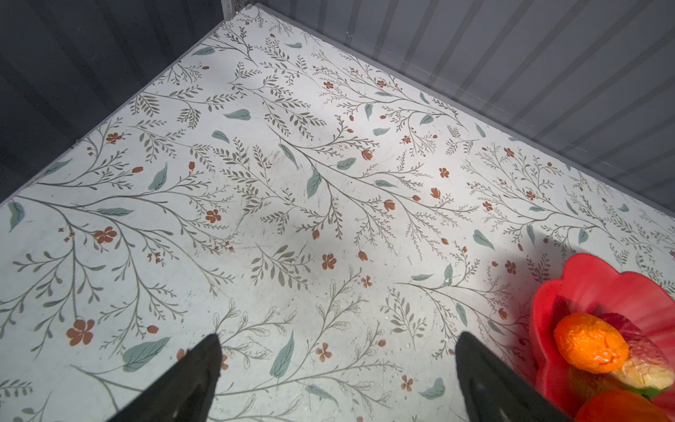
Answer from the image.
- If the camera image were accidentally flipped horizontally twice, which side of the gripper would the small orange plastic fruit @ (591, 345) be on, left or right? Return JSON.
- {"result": "right"}
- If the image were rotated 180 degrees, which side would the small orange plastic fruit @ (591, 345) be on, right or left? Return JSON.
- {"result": "left"}
